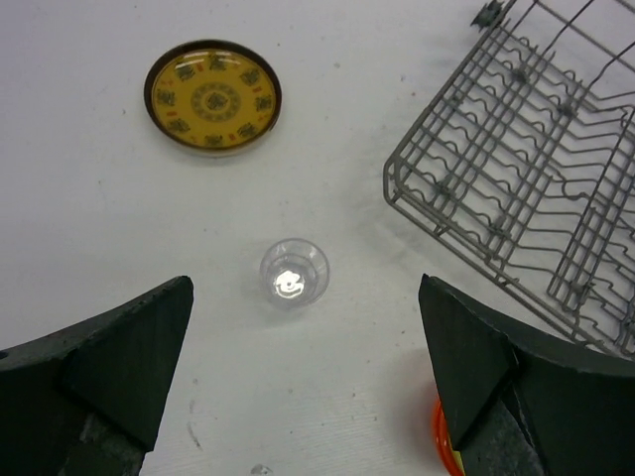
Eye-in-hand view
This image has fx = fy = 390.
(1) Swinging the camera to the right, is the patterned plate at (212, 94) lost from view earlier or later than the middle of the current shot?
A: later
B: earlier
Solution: B
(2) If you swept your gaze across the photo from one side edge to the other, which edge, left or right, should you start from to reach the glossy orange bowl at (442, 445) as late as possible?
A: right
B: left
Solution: B
